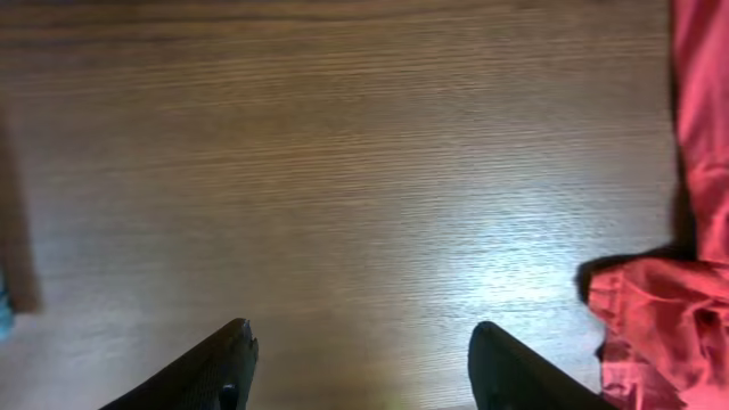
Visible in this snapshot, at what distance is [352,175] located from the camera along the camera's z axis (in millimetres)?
226

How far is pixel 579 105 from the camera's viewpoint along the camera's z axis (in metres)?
0.219

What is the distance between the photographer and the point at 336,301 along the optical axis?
25.2 cm

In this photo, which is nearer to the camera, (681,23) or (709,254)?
(681,23)

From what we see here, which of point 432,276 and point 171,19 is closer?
point 171,19

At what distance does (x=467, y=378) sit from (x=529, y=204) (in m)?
0.141

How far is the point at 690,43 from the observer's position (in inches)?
8.07

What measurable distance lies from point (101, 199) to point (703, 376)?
0.381 m

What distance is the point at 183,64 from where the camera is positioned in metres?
0.202

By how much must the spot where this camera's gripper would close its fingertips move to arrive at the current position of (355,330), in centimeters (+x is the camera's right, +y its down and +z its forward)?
(-0.4, 5.4, 16.5)

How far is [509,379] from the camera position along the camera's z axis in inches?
2.82

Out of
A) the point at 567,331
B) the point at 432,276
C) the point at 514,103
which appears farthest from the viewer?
the point at 567,331

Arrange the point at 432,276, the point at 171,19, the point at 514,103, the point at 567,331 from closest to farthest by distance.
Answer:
1. the point at 171,19
2. the point at 514,103
3. the point at 432,276
4. the point at 567,331

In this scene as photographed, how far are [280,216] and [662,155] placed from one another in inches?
9.61

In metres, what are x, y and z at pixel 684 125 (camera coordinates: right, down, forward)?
(0.196, -0.048, 0.222)

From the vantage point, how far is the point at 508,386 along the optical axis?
7.2cm

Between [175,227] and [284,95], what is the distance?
0.351ft

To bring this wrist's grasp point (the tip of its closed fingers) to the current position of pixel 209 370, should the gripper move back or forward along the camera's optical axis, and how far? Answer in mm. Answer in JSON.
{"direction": "back", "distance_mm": 26}

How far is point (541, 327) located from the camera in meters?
0.267

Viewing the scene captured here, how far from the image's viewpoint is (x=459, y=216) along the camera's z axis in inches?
9.35

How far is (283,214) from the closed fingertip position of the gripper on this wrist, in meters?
0.147

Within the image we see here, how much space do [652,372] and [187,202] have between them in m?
0.342

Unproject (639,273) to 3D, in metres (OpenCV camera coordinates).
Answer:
(0.186, 0.047, 0.245)

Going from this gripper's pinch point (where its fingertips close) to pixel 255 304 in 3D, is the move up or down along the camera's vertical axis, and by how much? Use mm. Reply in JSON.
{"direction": "down", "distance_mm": 33}

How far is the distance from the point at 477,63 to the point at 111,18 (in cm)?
20.0

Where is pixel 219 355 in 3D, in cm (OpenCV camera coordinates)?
(-2.8, 3.0, 7.4)
